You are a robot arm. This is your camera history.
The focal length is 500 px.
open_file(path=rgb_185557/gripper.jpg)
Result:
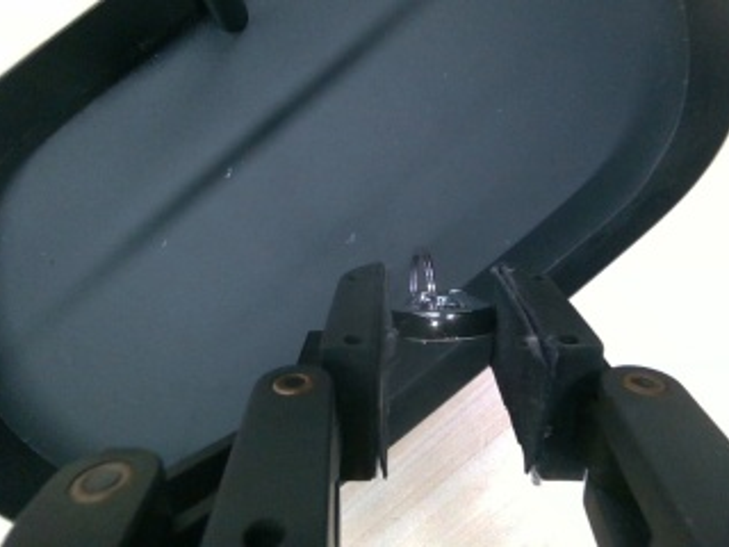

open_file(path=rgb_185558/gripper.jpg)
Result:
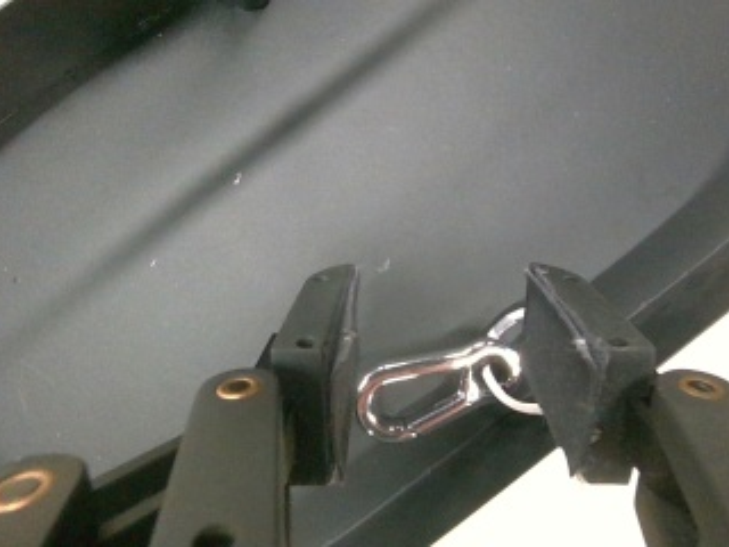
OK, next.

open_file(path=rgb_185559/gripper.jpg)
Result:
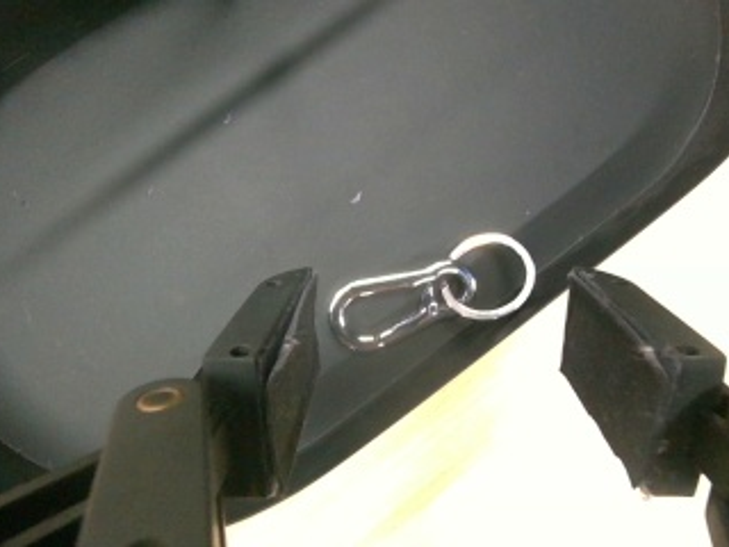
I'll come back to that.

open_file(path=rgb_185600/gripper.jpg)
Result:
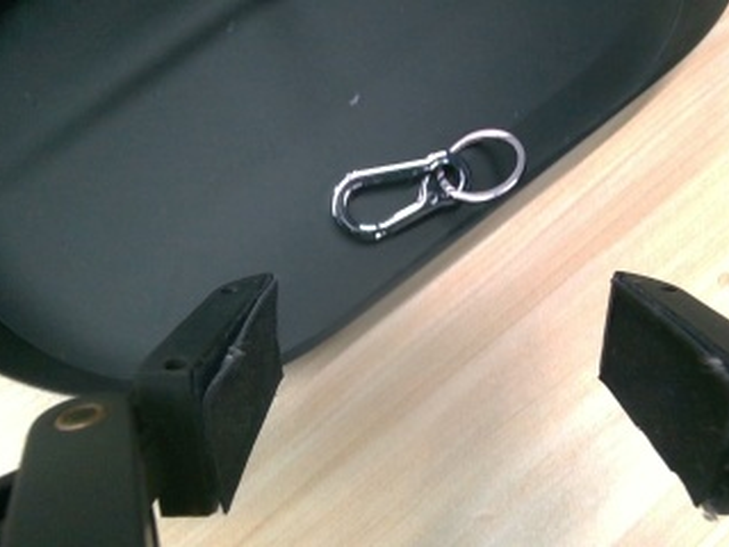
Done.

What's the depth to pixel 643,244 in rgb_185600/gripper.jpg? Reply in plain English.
Estimated at 0.179 metres.
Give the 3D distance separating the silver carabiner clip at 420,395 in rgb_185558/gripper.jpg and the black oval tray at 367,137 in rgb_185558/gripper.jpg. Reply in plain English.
Somewhere around 0.076 metres.
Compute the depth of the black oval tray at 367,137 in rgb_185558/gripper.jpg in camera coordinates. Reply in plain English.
That's 0.142 metres.
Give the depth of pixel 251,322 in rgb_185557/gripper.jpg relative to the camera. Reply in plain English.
0.180 metres or so.
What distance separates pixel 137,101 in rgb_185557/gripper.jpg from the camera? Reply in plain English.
The camera is 0.171 metres from pixel 137,101 in rgb_185557/gripper.jpg.
